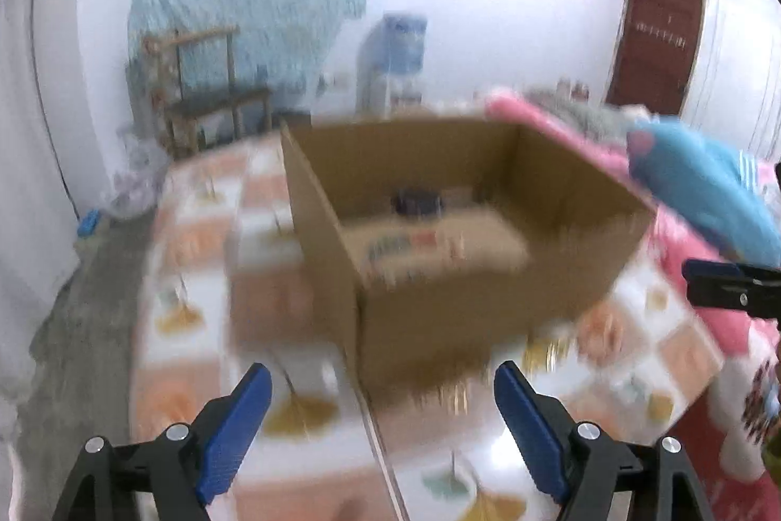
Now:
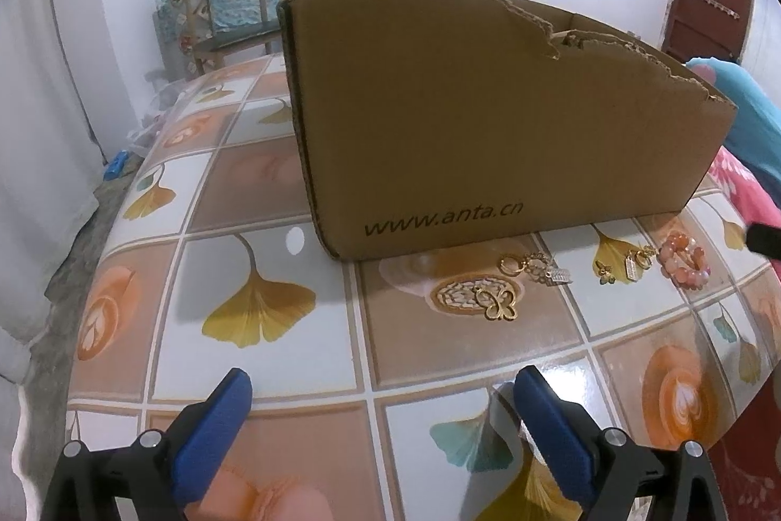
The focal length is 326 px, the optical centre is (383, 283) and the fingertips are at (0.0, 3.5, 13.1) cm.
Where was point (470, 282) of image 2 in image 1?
[440, 389]
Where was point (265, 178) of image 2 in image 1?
[280, 311]
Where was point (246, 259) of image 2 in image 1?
[284, 381]
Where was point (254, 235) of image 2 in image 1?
[284, 361]
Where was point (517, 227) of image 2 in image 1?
[471, 348]
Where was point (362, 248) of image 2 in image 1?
[379, 382]
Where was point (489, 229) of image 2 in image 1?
[454, 354]
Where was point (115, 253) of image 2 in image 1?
[163, 365]
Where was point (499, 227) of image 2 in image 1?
[460, 352]
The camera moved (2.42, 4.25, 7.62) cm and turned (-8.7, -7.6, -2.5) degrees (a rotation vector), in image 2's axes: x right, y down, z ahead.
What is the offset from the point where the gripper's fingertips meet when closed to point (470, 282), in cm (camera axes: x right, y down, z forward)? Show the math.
Same point in image 1: (440, 389)
Lens distortion: too large to triangulate
Depth ≈ 14.1 cm
Right of the camera = (x − centre x) × depth / focal length = (470 − 383) × 14.1 / 326 = 3.8 cm
Down from the camera = (y − centre y) × depth / focal length = (282 − 283) × 14.1 / 326 = 0.0 cm
Offset = (right, down, depth) − fingertips = (3.8, 0.0, 14.1) − (0.0, 3.5, 13.1) = (3.8, -3.5, 1.0) cm
Between the fingers? no
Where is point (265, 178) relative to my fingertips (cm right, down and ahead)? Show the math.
Same point in image 1: (280, 311)
Lens distortion: too large to triangulate
Depth ≈ 18.5 cm
Right of the camera ≈ -7.3 cm
Down from the camera ≈ -6.5 cm
Offset = (right, down, depth) − fingertips = (-7.3, -6.5, 18.5) − (0.0, 3.5, 13.1) = (-7.3, -10.0, 5.4) cm
Between the fingers? no
